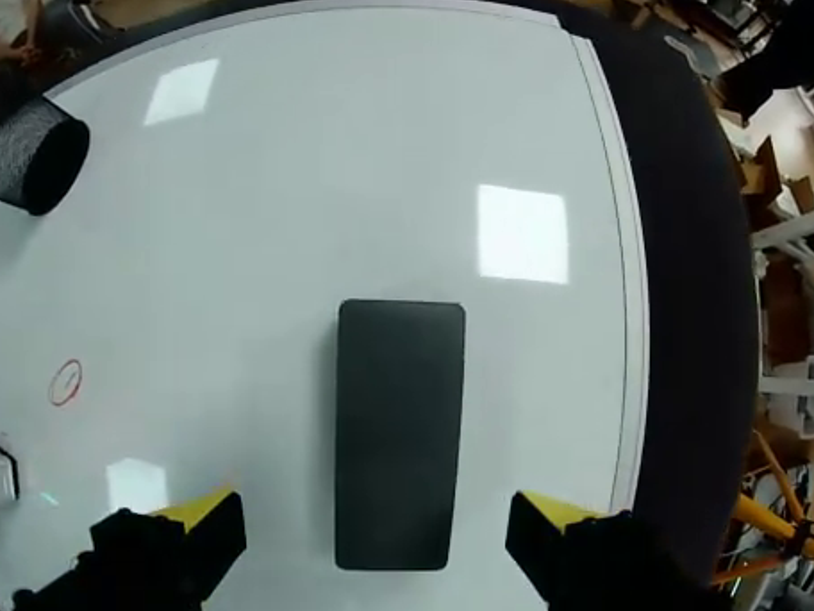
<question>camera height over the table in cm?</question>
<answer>It's 17.5 centimeters up.</answer>
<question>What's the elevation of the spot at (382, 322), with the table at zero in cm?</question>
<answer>Its height is 3.6 centimeters.</answer>
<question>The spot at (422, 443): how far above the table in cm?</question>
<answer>Its height is 3.7 centimeters.</answer>
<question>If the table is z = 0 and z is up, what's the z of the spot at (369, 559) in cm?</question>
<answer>Its height is 3.9 centimeters.</answer>
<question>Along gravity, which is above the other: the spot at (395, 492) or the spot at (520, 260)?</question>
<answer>It's the spot at (395, 492).</answer>
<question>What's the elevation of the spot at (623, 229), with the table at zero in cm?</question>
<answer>It's 0.0 centimeters up.</answer>
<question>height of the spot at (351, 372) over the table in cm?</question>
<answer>It's 3.6 centimeters up.</answer>
